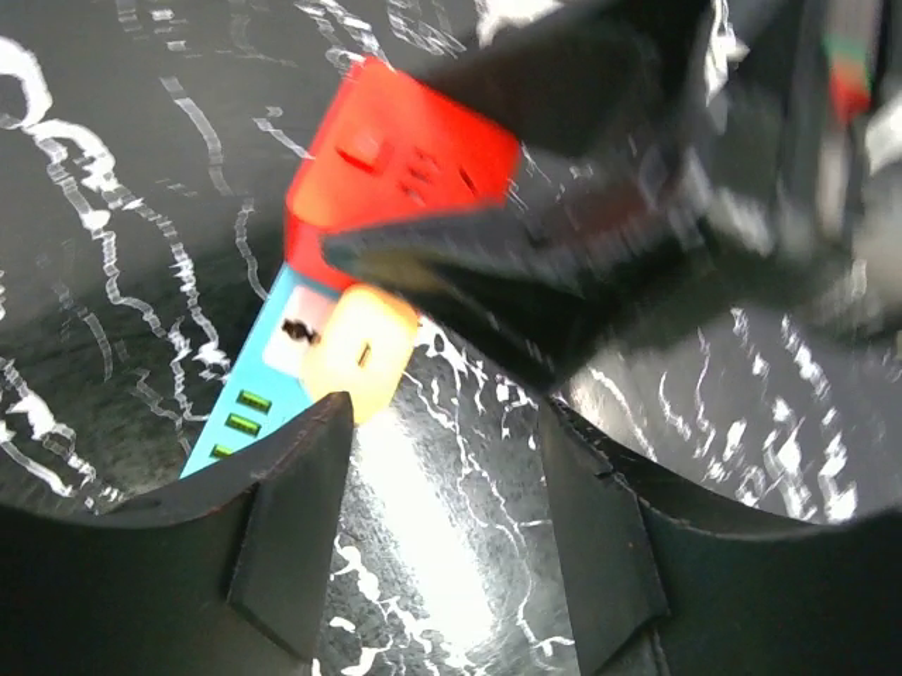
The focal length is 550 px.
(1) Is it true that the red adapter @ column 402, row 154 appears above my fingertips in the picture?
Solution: Yes.
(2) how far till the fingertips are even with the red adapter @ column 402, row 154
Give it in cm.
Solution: Something like 7.0 cm.
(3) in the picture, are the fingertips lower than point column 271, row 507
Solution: No.
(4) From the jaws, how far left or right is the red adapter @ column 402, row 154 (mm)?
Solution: 14 mm left.
